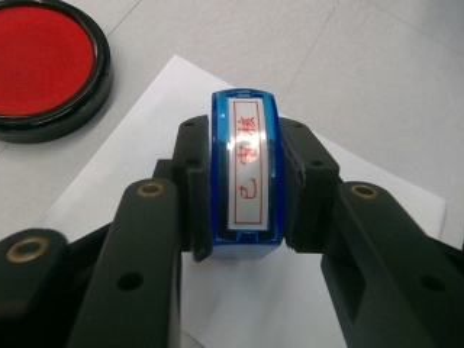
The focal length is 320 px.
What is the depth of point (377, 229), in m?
0.063
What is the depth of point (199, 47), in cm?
16.1
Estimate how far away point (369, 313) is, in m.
0.060
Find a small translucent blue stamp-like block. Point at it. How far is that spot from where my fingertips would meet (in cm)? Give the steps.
Where the fingertips would meet: pixel (232, 160), depth ≈ 10.8 cm
Small translucent blue stamp-like block: pixel (247, 183), depth ≈ 9.4 cm
Forward = object depth - fingertip depth = 9.4 - 10.8 = -1.4 cm
Right of the fingertips ≈ 0.4 cm
Down from the fingertips ≈ 0.7 cm
Total distance = sqrt(forward^2 + right^2 + down^2) = sqrt((-1.4)^2 + 0.4^2 + 0.7^2) = 1.6 cm
